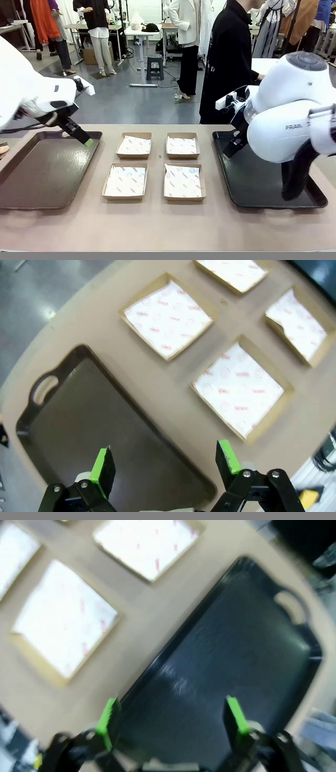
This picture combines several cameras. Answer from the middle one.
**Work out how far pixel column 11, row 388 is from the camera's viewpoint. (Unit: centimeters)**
38.7 centimeters

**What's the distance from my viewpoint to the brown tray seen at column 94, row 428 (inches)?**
13.5 inches

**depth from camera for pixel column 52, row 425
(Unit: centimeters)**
35.5 centimeters

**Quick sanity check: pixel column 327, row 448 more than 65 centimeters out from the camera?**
nope

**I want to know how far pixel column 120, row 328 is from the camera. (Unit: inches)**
14.2 inches

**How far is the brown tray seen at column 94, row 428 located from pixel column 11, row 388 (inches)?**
11.4 inches

